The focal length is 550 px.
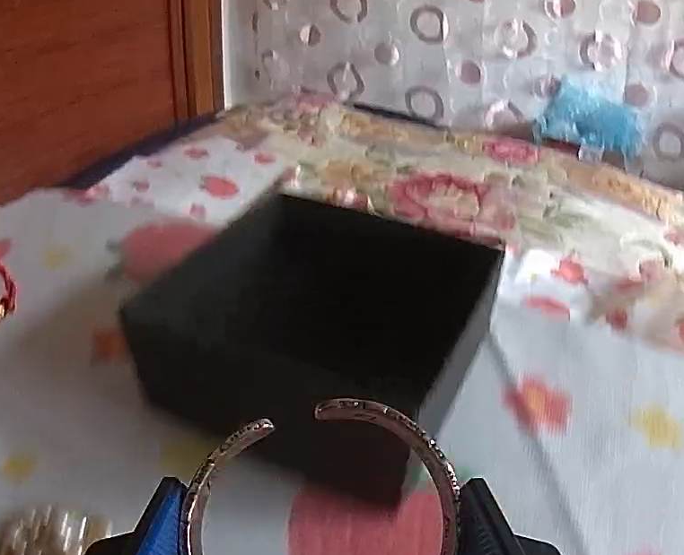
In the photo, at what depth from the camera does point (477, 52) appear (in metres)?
1.878

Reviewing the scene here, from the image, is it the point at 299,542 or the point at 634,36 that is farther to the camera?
the point at 634,36

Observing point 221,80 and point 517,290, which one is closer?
point 517,290

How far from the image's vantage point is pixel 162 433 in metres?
0.227

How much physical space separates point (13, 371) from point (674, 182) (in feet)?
6.817

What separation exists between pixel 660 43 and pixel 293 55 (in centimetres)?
141.4

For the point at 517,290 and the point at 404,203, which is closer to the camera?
the point at 517,290

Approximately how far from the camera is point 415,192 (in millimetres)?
1114

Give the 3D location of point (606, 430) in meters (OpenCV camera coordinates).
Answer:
(0.127, 0.069, 0.234)

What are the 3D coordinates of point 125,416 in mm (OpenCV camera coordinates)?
(-100, 62, 235)

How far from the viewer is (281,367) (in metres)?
0.181

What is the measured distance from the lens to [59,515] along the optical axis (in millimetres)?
181

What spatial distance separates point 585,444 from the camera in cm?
22.8

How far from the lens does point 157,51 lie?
3.957 feet

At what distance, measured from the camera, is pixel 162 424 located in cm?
23.1

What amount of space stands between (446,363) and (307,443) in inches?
2.28

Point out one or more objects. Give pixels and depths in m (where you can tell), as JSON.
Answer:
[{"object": "black box", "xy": [317, 323], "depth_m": 0.290}, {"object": "silver open cuff bangle", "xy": [320, 541]}]

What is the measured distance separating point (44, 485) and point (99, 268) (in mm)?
172
